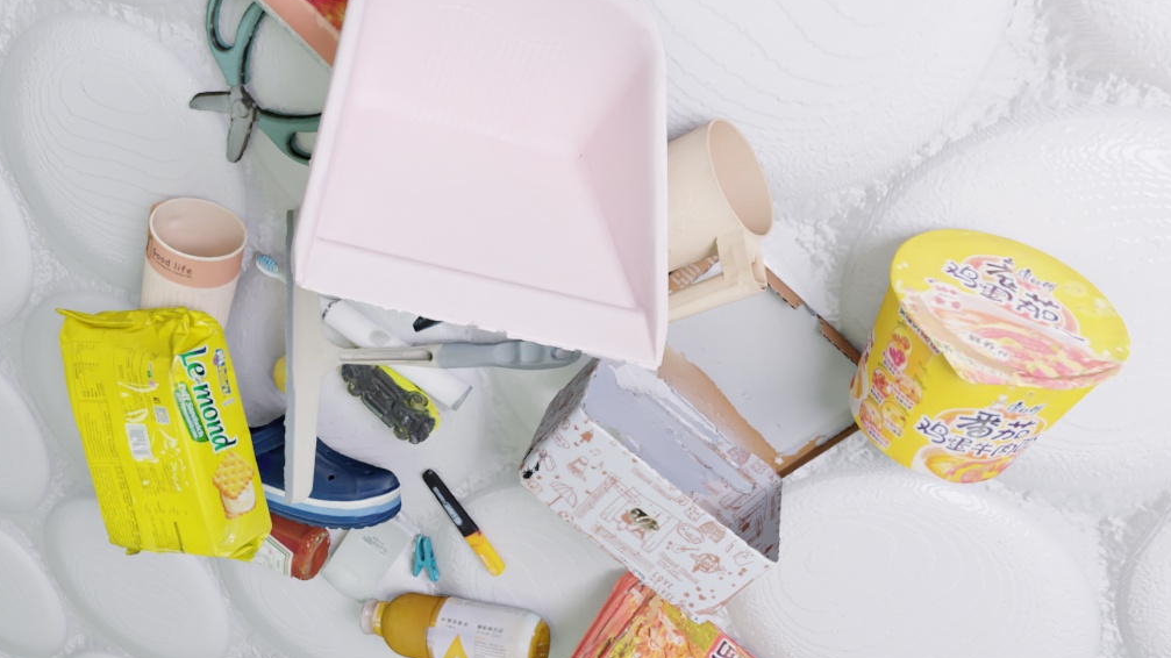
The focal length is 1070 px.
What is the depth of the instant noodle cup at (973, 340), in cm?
66.6
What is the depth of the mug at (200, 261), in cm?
94.5
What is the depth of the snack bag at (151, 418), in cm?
93.4
